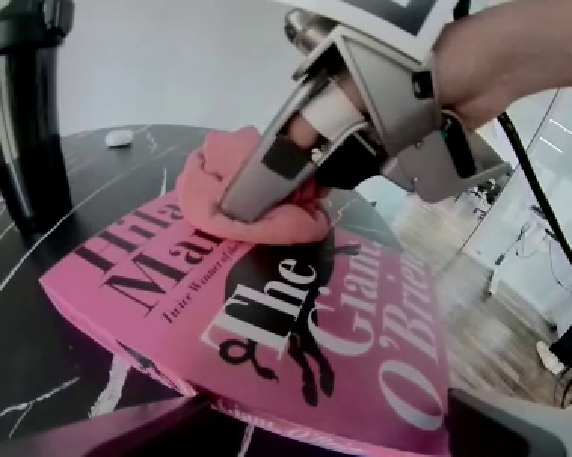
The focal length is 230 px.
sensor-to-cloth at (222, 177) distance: 0.16 m
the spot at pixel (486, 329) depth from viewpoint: 1.11 m
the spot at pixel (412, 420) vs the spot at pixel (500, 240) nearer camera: the spot at pixel (412, 420)
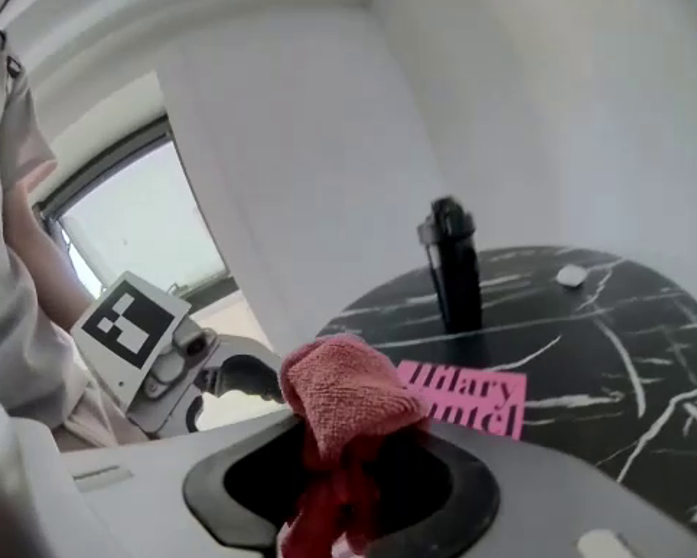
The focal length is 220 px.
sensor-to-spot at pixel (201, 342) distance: 0.15 m
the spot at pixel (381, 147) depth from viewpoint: 0.87 m
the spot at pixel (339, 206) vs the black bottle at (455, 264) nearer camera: the black bottle at (455, 264)
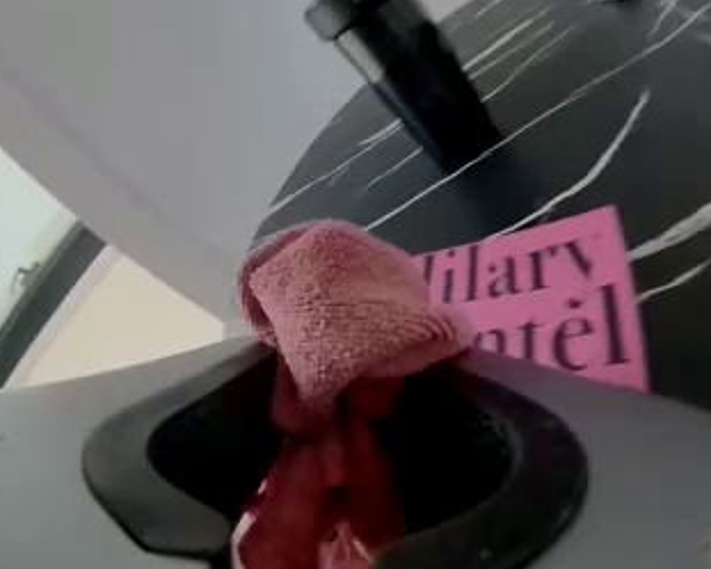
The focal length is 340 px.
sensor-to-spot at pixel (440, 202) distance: 0.29 m
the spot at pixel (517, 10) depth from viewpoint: 0.34 m
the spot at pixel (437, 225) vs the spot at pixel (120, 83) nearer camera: the spot at pixel (437, 225)
